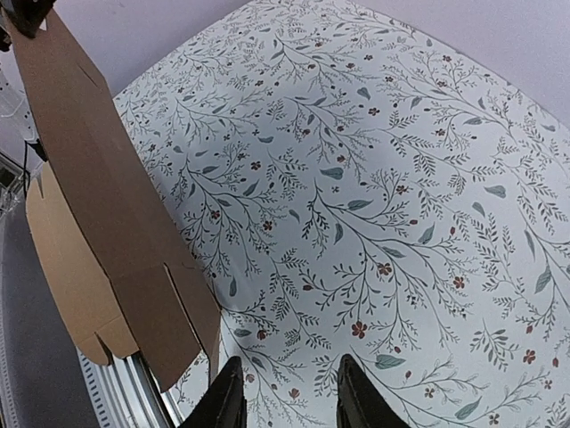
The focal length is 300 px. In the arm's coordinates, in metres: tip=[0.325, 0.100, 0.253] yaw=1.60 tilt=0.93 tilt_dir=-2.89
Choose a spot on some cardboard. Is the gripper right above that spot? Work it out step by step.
Cardboard: at (127, 283)
Going straight down, the gripper lands at: (353, 355)
Error right in the picture ≈ -0.082 m
Error up in the picture ≈ 0.035 m
Picture right, in the arm's axes = (cos(yaw), sin(yaw)) = (cos(1.60), sin(1.60)) = (-0.029, 1.000)
Picture up, in the arm's axes = (-sin(yaw), cos(yaw)) = (-1.000, -0.029)
Move = error right × picture right + error up × picture up = -0.082 × (-0.029, 1.000) + 0.035 × (-1.000, -0.029) = (-0.033, -0.083) m
Goal = tip + move = (0.325, 0.100) + (-0.033, -0.083) = (0.292, 0.017) m
Length of the move = √((-0.033)² + (-0.083)²) = 0.089 m
Lined up (within 0.02 m)? 0.089 ≥ 0.02, so no
